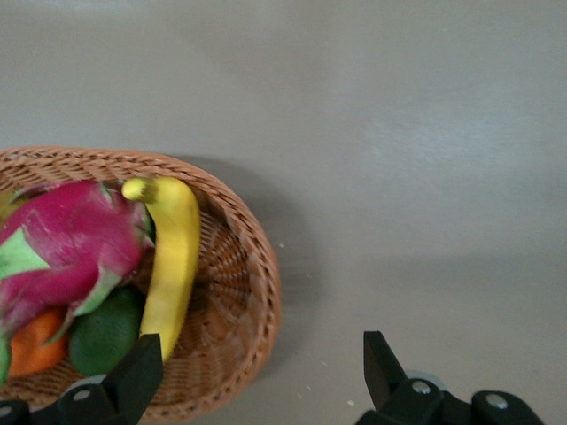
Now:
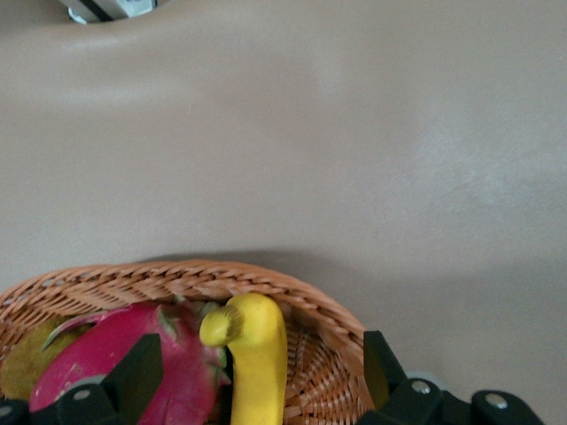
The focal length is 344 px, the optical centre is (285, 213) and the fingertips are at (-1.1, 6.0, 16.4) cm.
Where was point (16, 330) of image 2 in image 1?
out of view
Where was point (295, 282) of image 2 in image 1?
[205, 174]
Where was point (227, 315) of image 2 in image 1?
[143, 181]
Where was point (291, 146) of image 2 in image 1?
[226, 74]
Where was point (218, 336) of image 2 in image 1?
[135, 192]
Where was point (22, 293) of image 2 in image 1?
out of view
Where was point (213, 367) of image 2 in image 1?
[139, 230]
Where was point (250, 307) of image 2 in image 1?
[164, 183]
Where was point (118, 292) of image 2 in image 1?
[70, 170]
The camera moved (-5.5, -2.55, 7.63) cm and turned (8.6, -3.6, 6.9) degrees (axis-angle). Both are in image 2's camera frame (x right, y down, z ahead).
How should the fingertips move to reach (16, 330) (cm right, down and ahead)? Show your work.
Match in image 1: out of view, so can't triangulate
Depth by eye: about 25.1 cm
Right of the camera: about -19.9 cm
Down from the camera: about 8.6 cm
From the fingertips = (right, down, depth) - fingertips = (-19.9, 8.6, 25.1) - (-1.1, 6.0, 16.4) = (-18.8, 2.6, 8.7) cm
Would closing now pinch that exact spot? no
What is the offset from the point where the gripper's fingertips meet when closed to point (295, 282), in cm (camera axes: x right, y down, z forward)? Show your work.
Match in image 1: (205, 174)
Lens distortion: small
Without the rotation = (205, 174) rotated by (-8.6, 3.6, -6.9) degrees = (227, 234)
Shift in x = 227 - 295 = -68 px
Pixels from centre = 227 - 285 = -58 px
Depth = (focal length * move right - pixels from centre * move ahead) / shift = (344 * (-5.5) - (-58) * 7.63) / (-68) = (-1892 - (-442.54)) / (-68) = -1449.46 / (-68) = 21.3 cm
Right of the camera = (x - centre x) * depth / focal length = (295 - 285) * 21.3 / 344 = 0.6 cm
Down from the camera = (y - centre y) * depth / focal length = (282 - 213) * 21.3 / 344 = 4.3 cm
From the fingertips = (right, down, depth) - fingertips = (0.6, 4.3, 21.3) - (-1.1, 6.0, 16.4) = (1.7, -1.7, 4.9) cm
Would closing now pinch that exact spot? no
